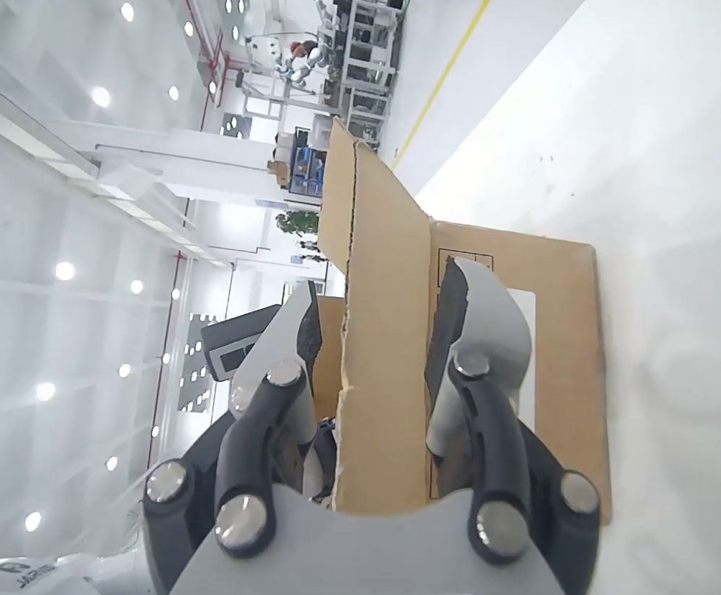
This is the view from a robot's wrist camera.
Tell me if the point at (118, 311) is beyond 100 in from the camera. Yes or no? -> yes
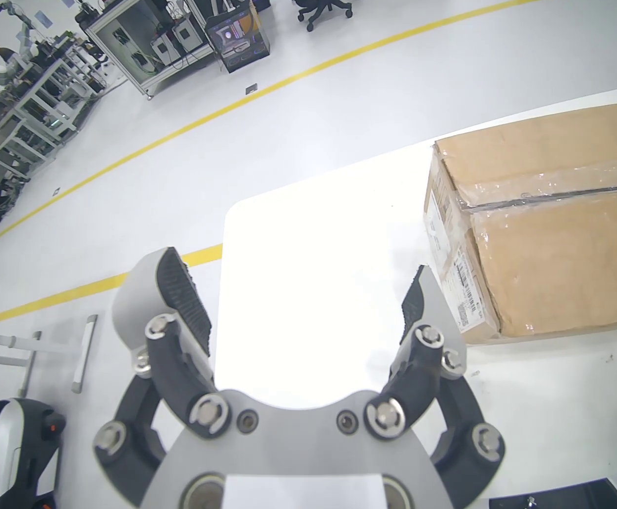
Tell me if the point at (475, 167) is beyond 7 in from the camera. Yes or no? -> yes
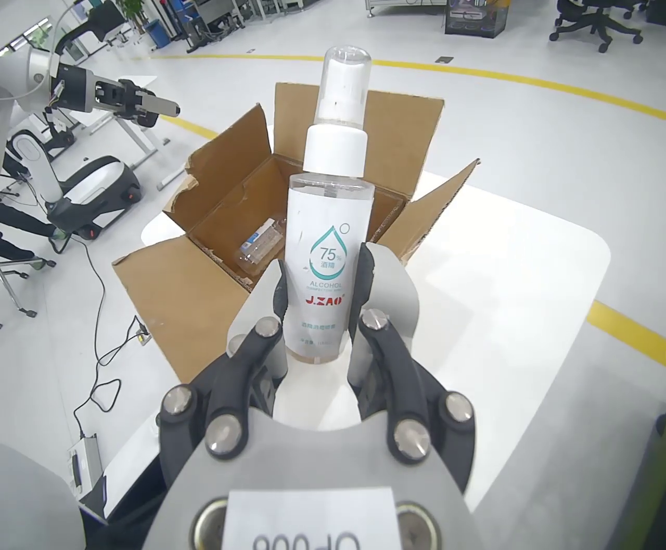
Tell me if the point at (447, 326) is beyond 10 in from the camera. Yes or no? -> yes
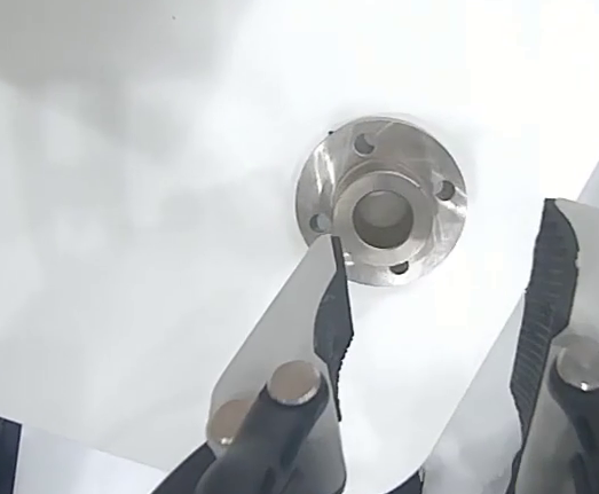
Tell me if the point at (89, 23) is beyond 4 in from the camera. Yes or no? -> yes
